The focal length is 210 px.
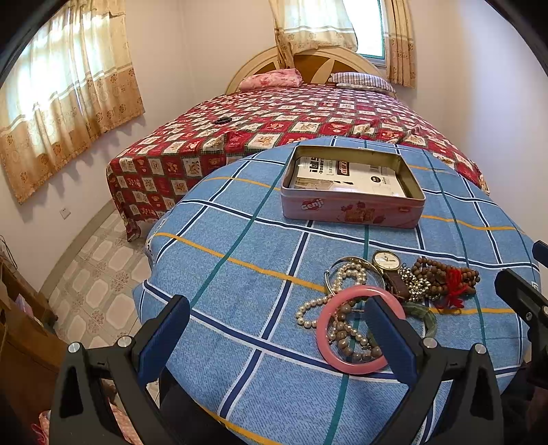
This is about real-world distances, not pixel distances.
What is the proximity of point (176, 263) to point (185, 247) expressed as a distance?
26 mm

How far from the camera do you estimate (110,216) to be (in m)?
1.48

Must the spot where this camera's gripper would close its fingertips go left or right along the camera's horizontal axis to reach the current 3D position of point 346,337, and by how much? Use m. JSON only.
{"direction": "right", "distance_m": 0.062}

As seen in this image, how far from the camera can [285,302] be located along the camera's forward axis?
19.7 centimetres

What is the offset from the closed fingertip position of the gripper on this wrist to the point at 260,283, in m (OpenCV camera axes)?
(-0.016, 0.014, 0.083)

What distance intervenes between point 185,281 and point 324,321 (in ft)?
0.48

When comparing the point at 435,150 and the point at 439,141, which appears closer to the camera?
the point at 435,150

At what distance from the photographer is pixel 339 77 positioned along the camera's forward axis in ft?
4.82

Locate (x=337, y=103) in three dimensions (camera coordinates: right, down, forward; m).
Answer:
(0.316, -0.678, 0.893)

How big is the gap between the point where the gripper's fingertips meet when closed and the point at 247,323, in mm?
71

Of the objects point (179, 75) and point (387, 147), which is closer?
point (387, 147)

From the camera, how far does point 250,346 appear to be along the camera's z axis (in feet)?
0.53

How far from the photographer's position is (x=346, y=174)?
1.151 ft

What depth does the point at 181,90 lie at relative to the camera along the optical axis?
1.93 meters

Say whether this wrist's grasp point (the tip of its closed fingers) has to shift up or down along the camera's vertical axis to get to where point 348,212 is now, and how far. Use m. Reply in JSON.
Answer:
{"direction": "up", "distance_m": 0.065}

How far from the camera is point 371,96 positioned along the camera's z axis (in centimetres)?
117.0

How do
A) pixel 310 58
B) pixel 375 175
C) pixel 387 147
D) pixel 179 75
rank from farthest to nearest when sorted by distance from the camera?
pixel 179 75, pixel 310 58, pixel 387 147, pixel 375 175

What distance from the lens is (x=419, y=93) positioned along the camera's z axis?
58.16 inches

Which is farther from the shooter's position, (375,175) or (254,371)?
(375,175)

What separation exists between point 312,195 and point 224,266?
13.4 centimetres

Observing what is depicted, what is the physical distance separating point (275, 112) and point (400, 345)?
3.028 feet

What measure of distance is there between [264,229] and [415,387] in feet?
0.81

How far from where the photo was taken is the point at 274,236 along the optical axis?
0.868 ft

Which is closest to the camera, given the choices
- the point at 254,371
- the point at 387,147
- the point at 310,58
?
the point at 254,371

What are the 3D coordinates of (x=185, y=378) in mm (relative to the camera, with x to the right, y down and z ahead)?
(-75, 118, 134)

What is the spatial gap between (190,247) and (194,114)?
4.035 ft

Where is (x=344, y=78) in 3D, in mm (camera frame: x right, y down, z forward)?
(624, -1441, 1458)
